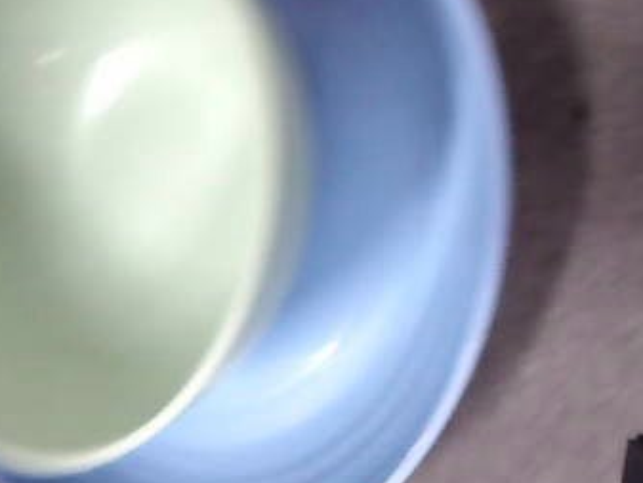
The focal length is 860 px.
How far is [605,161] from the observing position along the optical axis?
7.96 inches

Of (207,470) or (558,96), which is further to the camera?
(207,470)

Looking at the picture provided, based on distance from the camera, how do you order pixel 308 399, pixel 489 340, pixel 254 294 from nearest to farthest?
pixel 254 294 < pixel 489 340 < pixel 308 399

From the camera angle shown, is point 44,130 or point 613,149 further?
point 44,130

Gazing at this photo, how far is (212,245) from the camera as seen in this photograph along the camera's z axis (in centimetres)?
24.4

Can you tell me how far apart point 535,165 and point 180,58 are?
4.05 inches

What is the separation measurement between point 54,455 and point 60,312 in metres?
0.055

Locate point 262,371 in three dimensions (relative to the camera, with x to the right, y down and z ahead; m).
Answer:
(-0.017, 0.037, 0.244)

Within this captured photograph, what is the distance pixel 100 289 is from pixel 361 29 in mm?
105

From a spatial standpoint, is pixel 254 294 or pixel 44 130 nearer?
pixel 254 294

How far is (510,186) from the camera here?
0.699 feet

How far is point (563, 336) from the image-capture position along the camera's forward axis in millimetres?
207

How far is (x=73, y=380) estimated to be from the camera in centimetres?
22.4

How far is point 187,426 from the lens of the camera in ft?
0.832

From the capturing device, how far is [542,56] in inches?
8.21

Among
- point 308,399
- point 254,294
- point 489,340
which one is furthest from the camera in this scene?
point 308,399

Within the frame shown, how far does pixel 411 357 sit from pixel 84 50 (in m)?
0.125

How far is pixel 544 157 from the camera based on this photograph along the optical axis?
0.209 meters

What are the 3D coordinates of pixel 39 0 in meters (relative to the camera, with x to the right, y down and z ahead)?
(-0.075, -0.064, 0.229)

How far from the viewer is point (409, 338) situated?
0.724ft

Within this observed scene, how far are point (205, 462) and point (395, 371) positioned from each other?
6.7 centimetres

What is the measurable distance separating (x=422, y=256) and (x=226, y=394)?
0.240ft

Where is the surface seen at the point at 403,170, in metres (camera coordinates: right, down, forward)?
(0.021, -0.018, 0.221)
